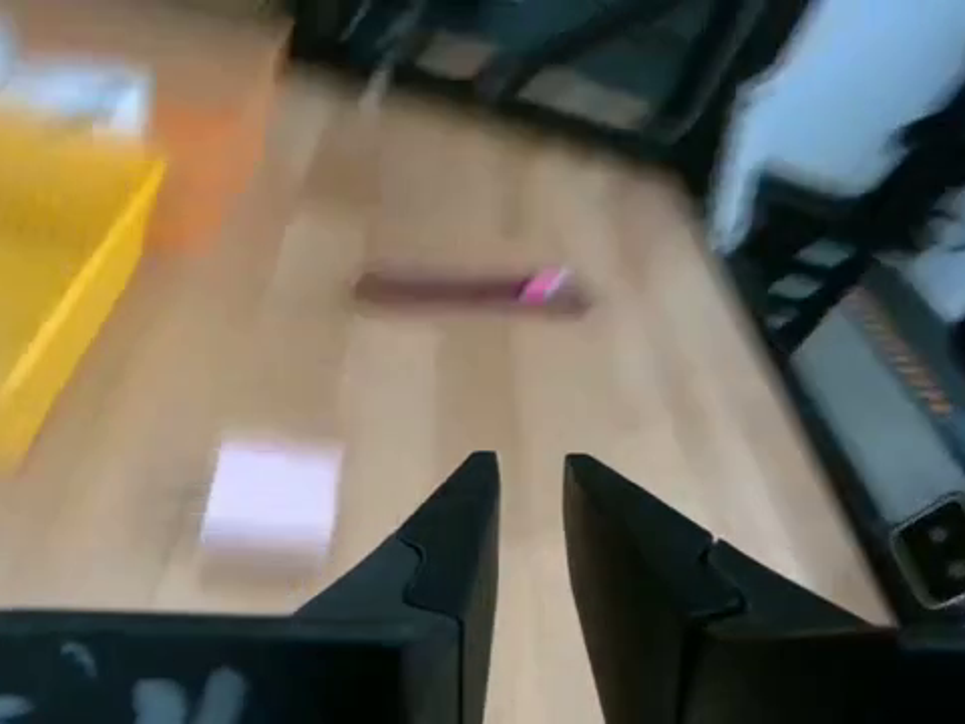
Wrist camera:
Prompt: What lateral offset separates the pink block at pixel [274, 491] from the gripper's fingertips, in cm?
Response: left: 7.0

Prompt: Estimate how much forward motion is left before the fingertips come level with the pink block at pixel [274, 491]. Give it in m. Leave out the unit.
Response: 0.094

